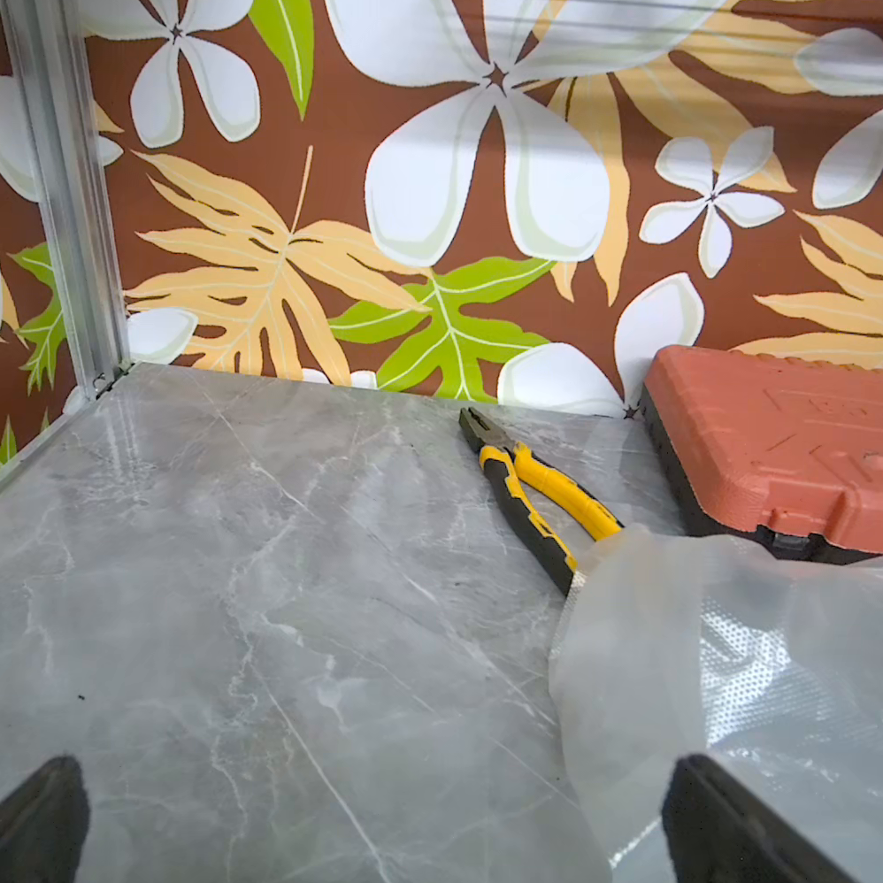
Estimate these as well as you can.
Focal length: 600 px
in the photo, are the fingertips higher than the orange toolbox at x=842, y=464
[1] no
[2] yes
[1] no
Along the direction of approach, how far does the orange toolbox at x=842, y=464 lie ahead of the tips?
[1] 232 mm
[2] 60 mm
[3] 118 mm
[1] 232 mm
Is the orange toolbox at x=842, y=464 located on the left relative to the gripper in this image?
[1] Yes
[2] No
[2] No
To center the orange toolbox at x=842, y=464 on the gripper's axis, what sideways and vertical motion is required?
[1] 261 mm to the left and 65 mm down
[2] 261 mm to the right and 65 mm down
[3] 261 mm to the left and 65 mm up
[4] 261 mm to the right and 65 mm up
[2] 261 mm to the right and 65 mm down
